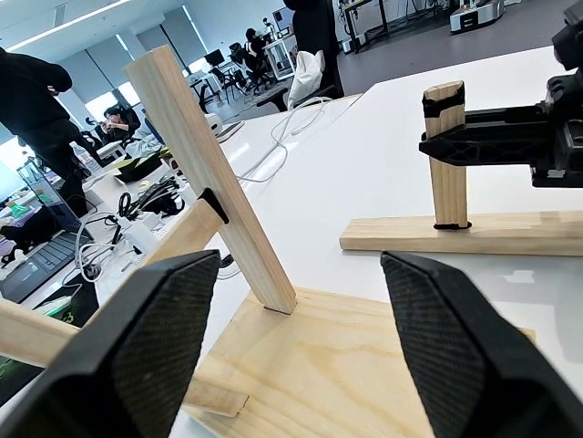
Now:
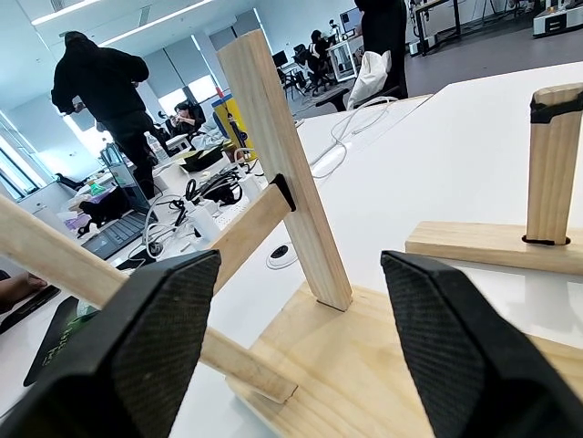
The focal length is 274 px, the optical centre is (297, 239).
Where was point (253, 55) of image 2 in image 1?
[161, 72]
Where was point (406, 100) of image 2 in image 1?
[340, 100]
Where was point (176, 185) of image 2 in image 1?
[112, 198]
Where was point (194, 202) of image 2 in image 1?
[130, 216]
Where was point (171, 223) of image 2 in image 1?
[108, 241]
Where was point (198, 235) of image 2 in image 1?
[138, 252]
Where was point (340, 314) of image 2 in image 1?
[286, 317]
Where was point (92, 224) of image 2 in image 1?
[17, 251]
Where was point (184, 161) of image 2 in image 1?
[119, 172]
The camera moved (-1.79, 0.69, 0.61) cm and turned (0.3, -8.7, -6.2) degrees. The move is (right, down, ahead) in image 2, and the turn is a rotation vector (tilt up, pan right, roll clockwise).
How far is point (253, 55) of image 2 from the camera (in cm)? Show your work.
Same point in image 1: (161, 72)
Lens distortion: small
With the camera's turn undone = (161, 72) rotated by (-0.3, 8.7, 6.2) degrees = (227, 72)
Parallax in x = 227 - 253 = -26 px
Pixels from centre = 227 - 297 = -70 px
Depth = (focal length * move right - pixels from centre * move ahead) / parallax = (274 * (-1.79) - (-70) * 0.61) / (-26) = (-490.46 - (-42.7)) / (-26) = -447.76 / (-26) = 17.2 cm
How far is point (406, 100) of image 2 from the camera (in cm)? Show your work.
Same point in image 1: (340, 100)
Lens distortion: small
With the camera's turn undone = (340, 100) rotated by (-0.3, 8.7, 6.2) degrees = (399, 104)
Parallax in x = 399 - 406 = -7 px, too small to triangulate
Estimated depth ~ 73.6 cm
